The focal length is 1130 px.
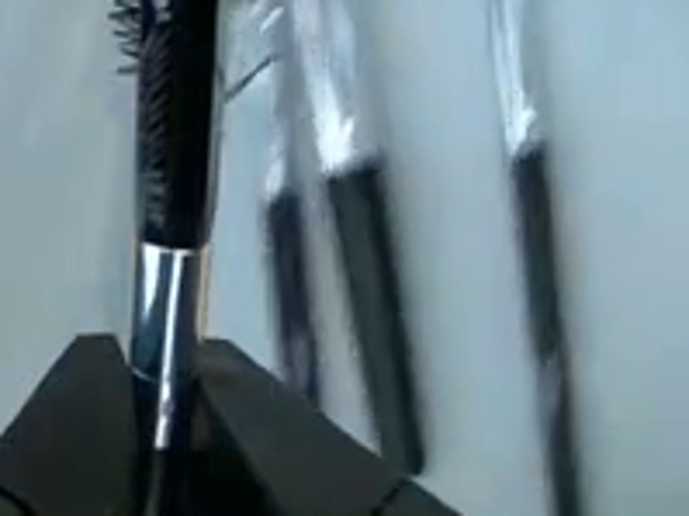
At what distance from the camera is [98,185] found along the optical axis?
0.786 ft

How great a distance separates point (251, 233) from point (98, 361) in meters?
0.146

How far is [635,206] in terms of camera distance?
0.219 metres

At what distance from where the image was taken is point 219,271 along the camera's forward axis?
247 mm

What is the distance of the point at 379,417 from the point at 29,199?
0.084 meters

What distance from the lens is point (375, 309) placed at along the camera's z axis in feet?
0.763

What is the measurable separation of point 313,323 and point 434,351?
0.081 feet

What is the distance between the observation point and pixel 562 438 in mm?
236

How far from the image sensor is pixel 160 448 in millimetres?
91

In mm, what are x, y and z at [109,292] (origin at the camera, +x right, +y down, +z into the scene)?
(-53, 8, 252)

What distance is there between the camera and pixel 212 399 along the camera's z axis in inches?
3.51

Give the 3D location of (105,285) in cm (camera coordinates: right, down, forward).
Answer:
(-5.4, 0.6, 25.1)

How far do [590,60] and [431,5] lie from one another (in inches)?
1.15

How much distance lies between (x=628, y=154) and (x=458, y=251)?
0.035 m

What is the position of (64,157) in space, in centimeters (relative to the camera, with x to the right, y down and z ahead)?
(-5.6, -2.0, 22.3)

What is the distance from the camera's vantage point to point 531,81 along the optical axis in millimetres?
217

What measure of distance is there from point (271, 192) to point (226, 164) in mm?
11

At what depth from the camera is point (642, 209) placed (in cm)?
21.9
